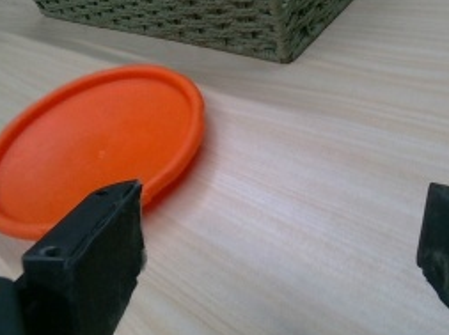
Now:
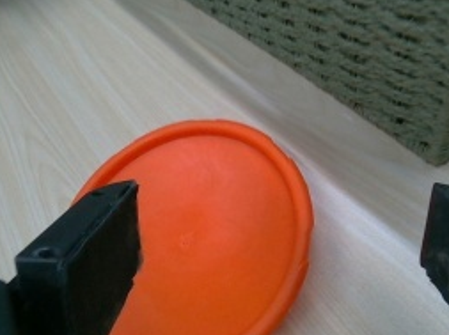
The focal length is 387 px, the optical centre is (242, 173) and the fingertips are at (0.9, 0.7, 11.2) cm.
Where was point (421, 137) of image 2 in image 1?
[270, 41]
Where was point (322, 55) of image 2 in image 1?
[194, 10]
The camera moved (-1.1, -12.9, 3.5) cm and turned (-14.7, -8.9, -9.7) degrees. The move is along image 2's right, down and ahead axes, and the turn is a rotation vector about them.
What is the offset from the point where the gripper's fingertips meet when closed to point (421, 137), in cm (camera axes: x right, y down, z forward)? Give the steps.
Same point in image 1: (270, 41)
Lens distortion: small
With the camera's turn undone = (270, 41) rotated by (14.7, 8.9, 9.7) degrees = (375, -76)
Parallax in y = -76 - 137 = -213 px
Pixels from centre = -76 - 173 = -249 px
Depth = (focal length * move down - pixels from centre * move ahead) / parallax = (387 * (-12.9) - (-249) * 3.5) / (-213) = (-4992.3 - (-871.5)) / (-213) = -4120.8 / (-213) = 19.3 cm
Right of the camera = (x - centre x) * depth / focal length = (421 - 242) * 19.3 / 387 = 8.9 cm
Down from the camera = (y - centre y) * depth / focal length = (137 - 173) * 19.3 / 387 = -1.8 cm
Offset = (right, down, depth) - fingertips = (8.9, -1.8, 19.3) - (0.9, 0.7, 11.2) = (8.0, -2.5, 8.1) cm
Between the fingers? no
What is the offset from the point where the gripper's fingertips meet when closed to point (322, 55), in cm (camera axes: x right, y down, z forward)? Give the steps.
Same point in image 1: (194, 10)
Lens distortion: small
With the camera's turn undone = (194, 10) rotated by (14.7, 8.9, 9.7) degrees = (294, -125)
Parallax in y = -125 - 55 = -180 px
Pixels from centre = -125 - 173 = -298 px
Depth = (focal length * move down - pixels from centre * move ahead) / parallax = (387 * (-12.9) - (-298) * 3.5) / (-180) = (-4992.3 - (-1043)) / (-180) = -3949.3 / (-180) = 21.9 cm
Right of the camera = (x - centre x) * depth / focal length = (322 - 242) * 21.9 / 387 = 4.5 cm
Down from the camera = (y - centre y) * depth / focal length = (55 - 173) * 21.9 / 387 = -6.7 cm
Offset = (right, down, depth) - fingertips = (4.5, -6.7, 21.9) - (0.9, 0.7, 11.2) = (3.6, -7.4, 10.7) cm
Between the fingers? no
